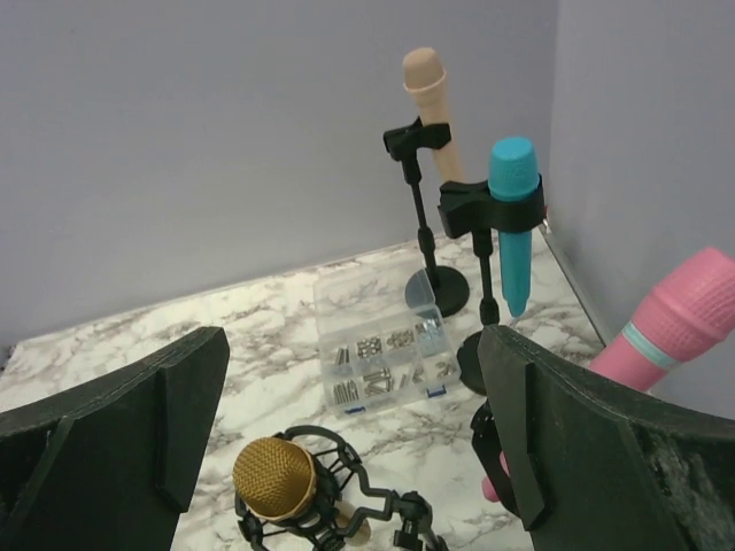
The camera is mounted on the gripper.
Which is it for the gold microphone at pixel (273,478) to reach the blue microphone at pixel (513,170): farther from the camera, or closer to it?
Farther.
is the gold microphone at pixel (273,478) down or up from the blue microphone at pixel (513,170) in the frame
Down.
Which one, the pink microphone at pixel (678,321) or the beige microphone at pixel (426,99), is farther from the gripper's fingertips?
The beige microphone.
